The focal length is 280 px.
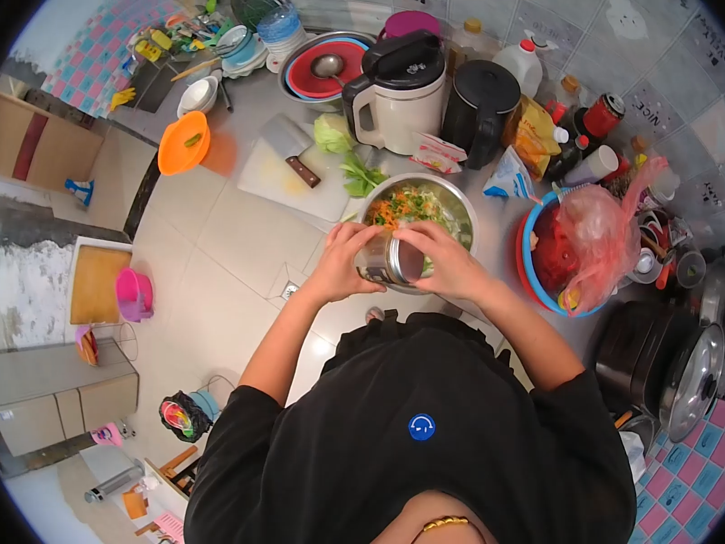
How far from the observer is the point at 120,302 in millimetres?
1645

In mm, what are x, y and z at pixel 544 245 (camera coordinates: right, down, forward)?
(378, -57, 488)

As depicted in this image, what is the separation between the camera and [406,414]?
8.99 inches

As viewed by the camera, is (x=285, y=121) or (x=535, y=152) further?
(x=285, y=121)

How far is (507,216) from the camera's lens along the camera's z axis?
69.5 centimetres

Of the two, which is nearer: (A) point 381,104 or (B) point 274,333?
(B) point 274,333

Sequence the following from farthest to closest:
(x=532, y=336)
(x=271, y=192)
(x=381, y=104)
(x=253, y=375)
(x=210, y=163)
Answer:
(x=210, y=163) > (x=271, y=192) > (x=381, y=104) > (x=253, y=375) > (x=532, y=336)

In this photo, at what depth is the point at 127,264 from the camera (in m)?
1.92

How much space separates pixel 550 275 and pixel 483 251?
24.5 centimetres

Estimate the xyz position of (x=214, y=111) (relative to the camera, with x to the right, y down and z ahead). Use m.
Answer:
(-0.552, -0.587, 0.794)

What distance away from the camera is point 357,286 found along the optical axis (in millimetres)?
433

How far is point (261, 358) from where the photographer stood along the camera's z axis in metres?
0.38

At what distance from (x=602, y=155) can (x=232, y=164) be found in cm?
99.9

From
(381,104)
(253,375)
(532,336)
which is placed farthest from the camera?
(381,104)

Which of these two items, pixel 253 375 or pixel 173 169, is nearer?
pixel 253 375

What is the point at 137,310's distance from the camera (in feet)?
5.39

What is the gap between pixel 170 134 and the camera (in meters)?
0.72

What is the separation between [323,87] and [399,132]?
11.69 inches

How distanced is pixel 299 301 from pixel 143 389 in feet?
9.03

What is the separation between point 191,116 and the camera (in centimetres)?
73.5

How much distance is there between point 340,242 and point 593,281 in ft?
1.41

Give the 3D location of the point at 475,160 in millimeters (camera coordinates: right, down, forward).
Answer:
(224, -224, 490)

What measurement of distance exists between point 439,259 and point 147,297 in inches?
84.44
